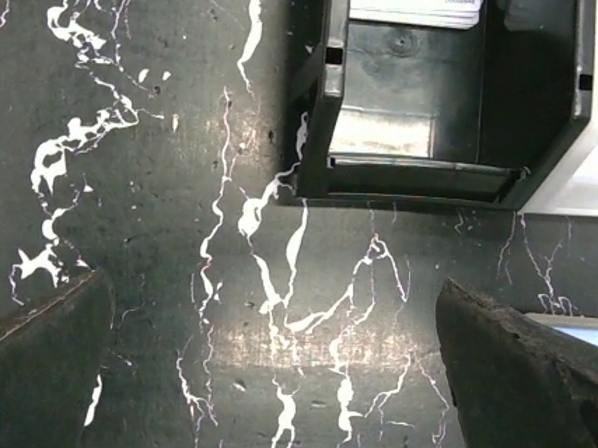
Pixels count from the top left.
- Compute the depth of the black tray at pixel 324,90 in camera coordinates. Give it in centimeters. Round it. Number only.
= 22
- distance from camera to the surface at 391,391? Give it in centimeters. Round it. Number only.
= 31
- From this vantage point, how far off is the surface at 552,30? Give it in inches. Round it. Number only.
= 10
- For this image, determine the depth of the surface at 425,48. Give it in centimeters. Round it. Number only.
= 30
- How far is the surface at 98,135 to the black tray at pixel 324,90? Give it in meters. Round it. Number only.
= 0.13
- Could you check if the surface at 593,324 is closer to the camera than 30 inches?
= yes
